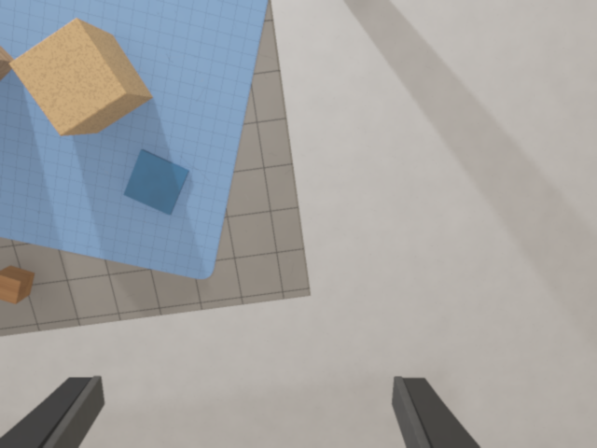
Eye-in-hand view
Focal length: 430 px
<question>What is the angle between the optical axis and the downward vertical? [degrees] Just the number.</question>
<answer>14</answer>
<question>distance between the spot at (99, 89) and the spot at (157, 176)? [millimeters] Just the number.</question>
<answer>104</answer>
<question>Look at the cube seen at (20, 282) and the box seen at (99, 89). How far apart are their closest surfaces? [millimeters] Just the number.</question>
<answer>164</answer>
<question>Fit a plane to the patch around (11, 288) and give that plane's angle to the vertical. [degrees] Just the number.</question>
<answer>90</answer>
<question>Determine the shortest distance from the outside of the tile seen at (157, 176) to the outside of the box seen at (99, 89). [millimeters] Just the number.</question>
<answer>35</answer>
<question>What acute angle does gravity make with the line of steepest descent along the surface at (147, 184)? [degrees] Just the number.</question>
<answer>90</answer>
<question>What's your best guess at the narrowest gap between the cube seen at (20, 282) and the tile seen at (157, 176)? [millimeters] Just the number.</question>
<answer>132</answer>
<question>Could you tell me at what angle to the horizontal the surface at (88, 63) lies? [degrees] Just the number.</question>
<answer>0</answer>
